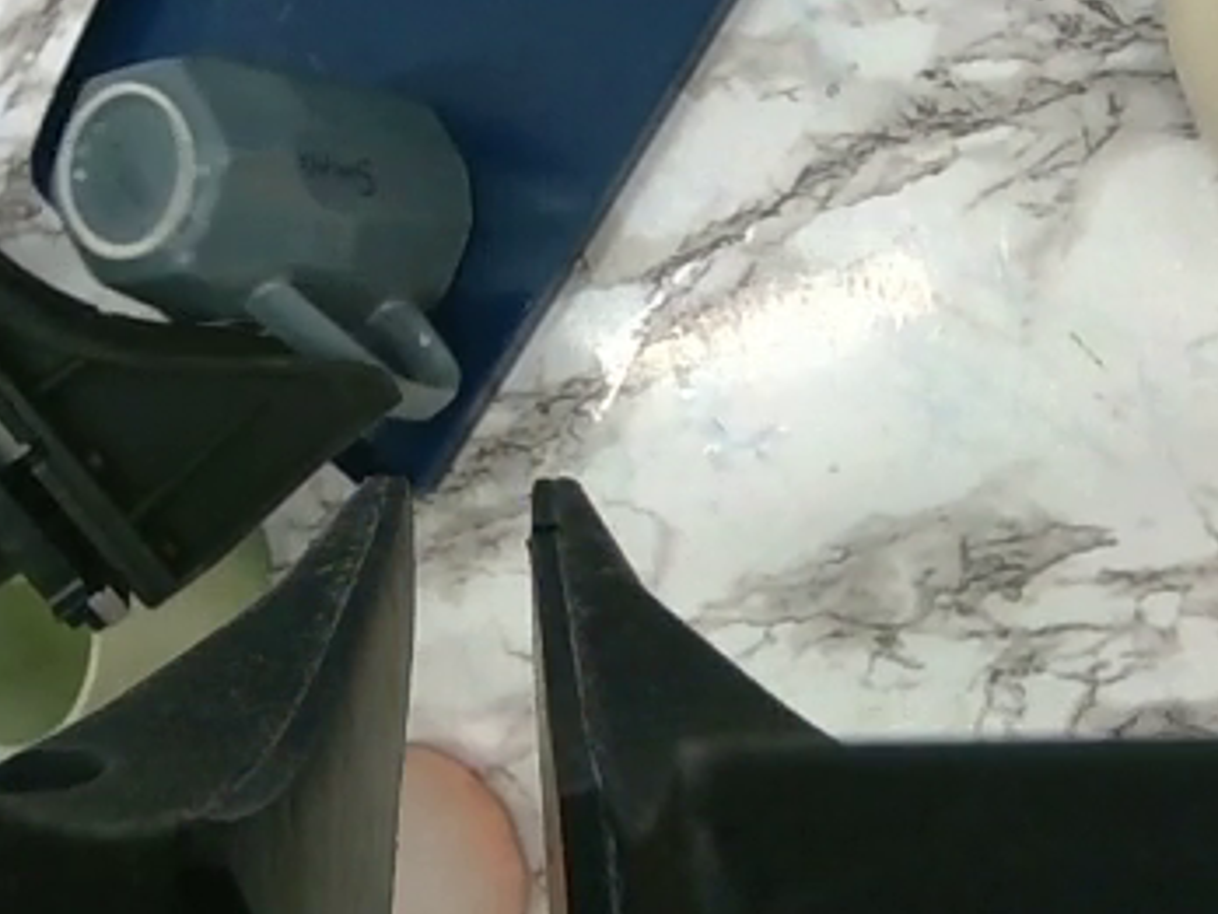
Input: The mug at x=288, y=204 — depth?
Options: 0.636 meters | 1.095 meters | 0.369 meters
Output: 0.369 meters
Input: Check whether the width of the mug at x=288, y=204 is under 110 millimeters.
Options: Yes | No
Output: Yes
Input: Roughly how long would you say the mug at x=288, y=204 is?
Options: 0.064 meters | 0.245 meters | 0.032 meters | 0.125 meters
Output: 0.125 meters
